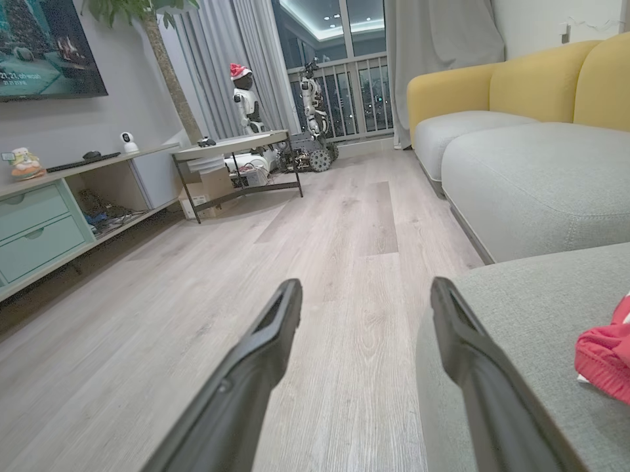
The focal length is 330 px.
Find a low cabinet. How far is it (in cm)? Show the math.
Position in the image: (23, 223)
Endpoints: (27, 180), (72, 259)
Size in pixels = sqrt((72 - 27)^2 + (259 - 180)^2) = 91 px
Actual size: about 37.1 cm
Depth = focal length * actual size / size in pixels = 330 * 37.1 / 91 = 134.5 cm
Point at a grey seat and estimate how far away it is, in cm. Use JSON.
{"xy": [535, 307], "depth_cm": 34.1}
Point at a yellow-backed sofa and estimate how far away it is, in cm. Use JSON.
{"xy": [600, 86], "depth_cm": 125.5}
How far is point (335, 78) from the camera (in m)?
3.52
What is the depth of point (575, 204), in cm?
61.1
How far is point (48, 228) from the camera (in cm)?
138.0
